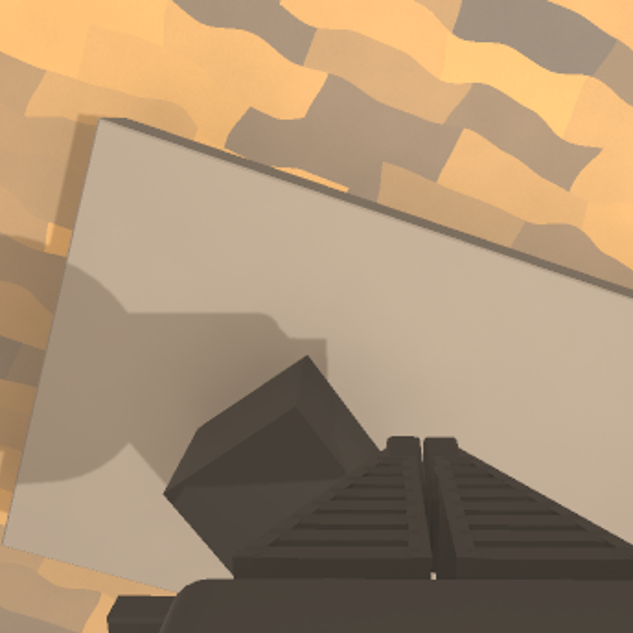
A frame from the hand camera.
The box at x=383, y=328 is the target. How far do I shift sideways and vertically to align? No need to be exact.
left 8 mm and up 11 mm
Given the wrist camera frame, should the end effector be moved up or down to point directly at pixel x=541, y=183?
up
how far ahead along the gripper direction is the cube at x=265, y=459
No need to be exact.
33 mm
